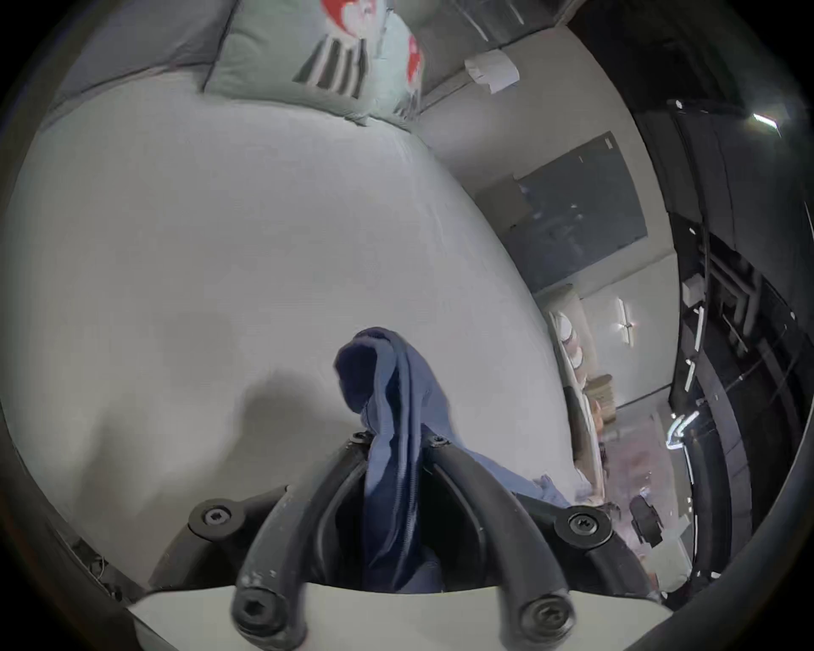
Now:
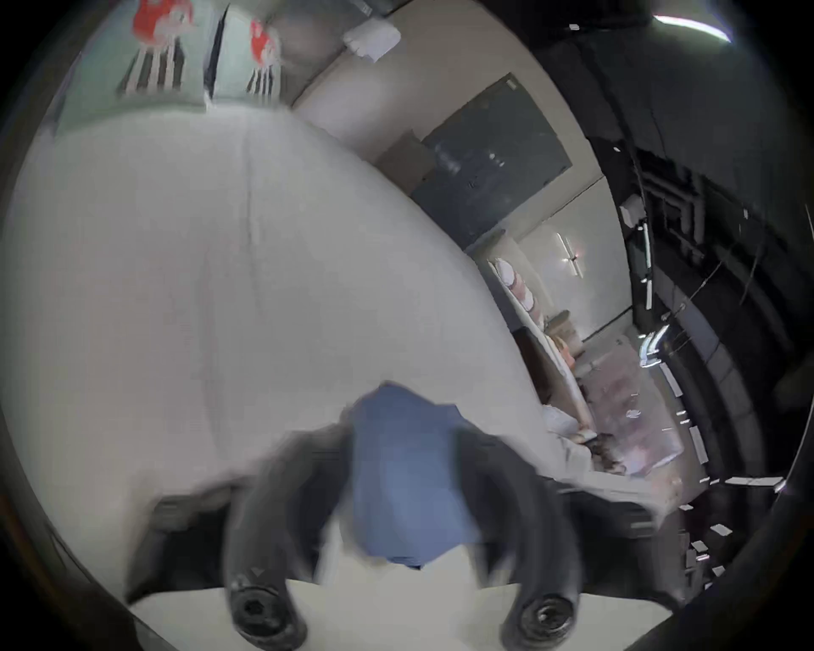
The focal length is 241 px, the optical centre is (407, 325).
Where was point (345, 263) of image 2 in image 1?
[482, 337]
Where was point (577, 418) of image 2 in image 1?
[593, 484]
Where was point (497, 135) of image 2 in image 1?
[585, 192]
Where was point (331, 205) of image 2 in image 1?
[467, 272]
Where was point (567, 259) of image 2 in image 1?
[623, 325]
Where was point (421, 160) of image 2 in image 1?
[514, 206]
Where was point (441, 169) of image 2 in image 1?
[526, 213]
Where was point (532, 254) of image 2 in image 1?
[591, 314]
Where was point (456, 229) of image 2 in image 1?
[527, 273]
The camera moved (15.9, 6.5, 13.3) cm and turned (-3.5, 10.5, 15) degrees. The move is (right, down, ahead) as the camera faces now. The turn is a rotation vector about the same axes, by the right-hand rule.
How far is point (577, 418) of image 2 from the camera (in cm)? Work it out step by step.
In image 1: (593, 484)
Lens distortion: too large to triangulate
Estimated depth ≈ 224.0 cm
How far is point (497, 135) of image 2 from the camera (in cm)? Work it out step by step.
In image 1: (585, 192)
Lens distortion: too large to triangulate
Estimated depth ≈ 209.1 cm
